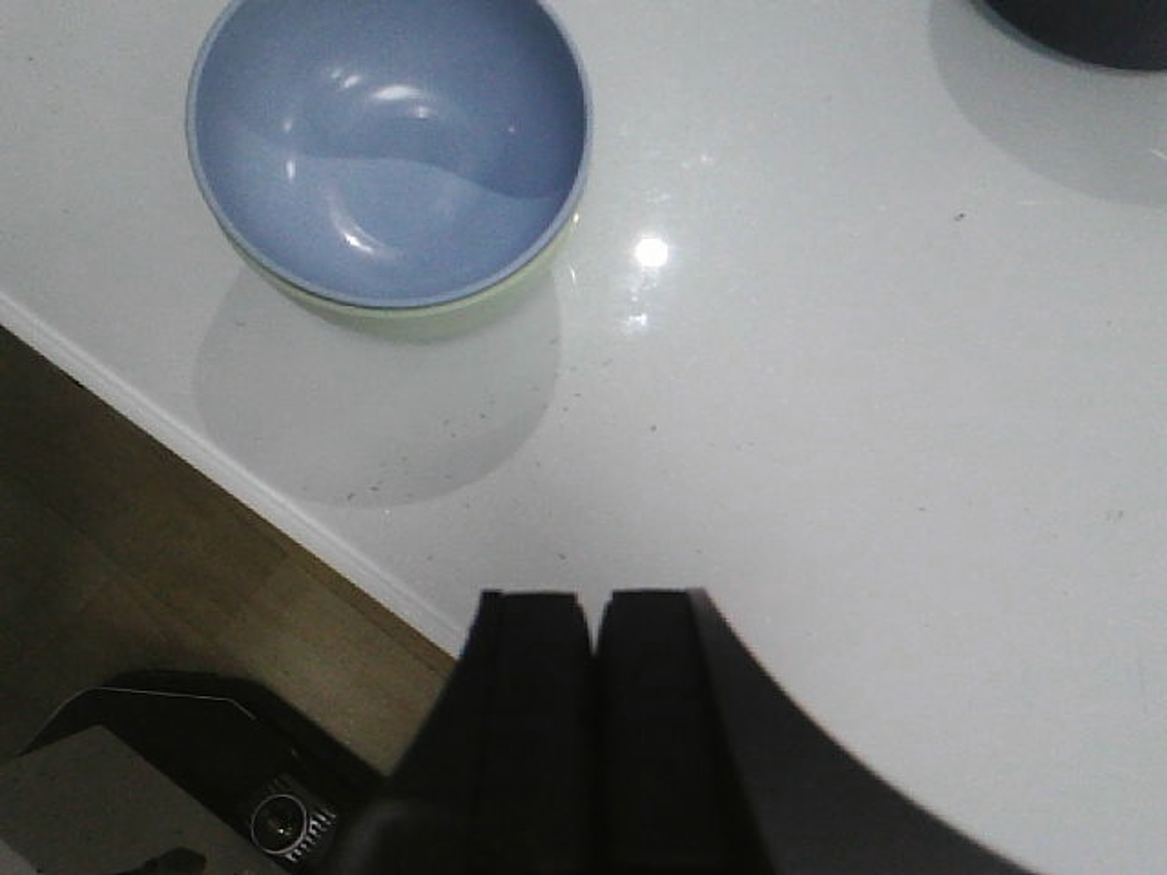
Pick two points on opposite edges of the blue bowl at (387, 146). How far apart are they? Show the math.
Actual size ≈ 13.1 cm
Edge pixels: (190, 156), (586, 156)
Size in the image = 586 - 190 = 396 px
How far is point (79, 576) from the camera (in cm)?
103.5
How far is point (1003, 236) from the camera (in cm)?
38.9
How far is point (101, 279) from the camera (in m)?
0.360
